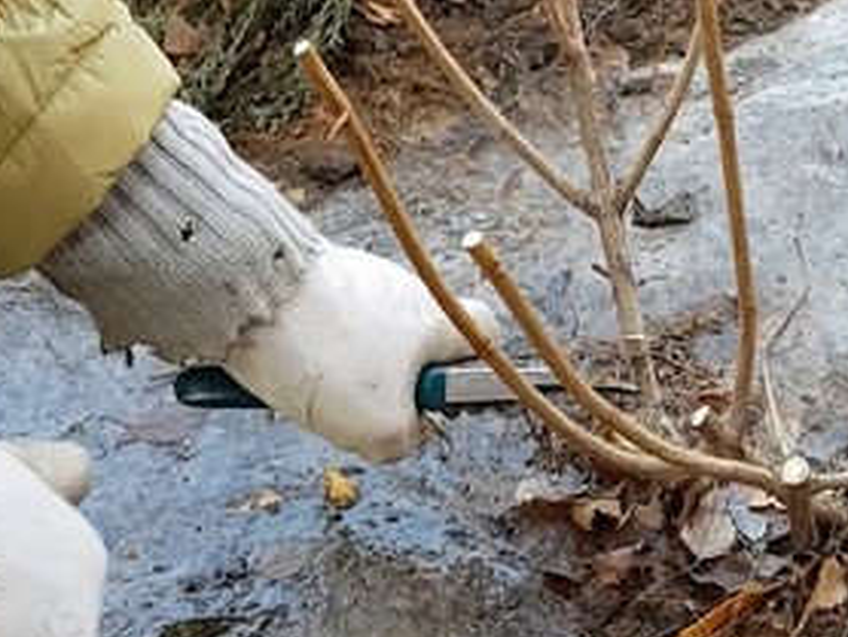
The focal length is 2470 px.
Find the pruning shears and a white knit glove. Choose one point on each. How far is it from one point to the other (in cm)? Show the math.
Pruning shears: at (428, 388), depth ≈ 113.5 cm
White knit glove: at (254, 294), depth ≈ 109.6 cm
Difference in the image plane ≈ 8.5 cm
Depth difference = 113.5 − 109.6 = 3.9 cm
Straight-line distance = √(difference in the image plane² + depth difference²) = √(8.5² + 3.9²) = 9.4 cm
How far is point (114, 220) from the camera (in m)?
1.08
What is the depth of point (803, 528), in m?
1.14
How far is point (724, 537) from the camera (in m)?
1.18
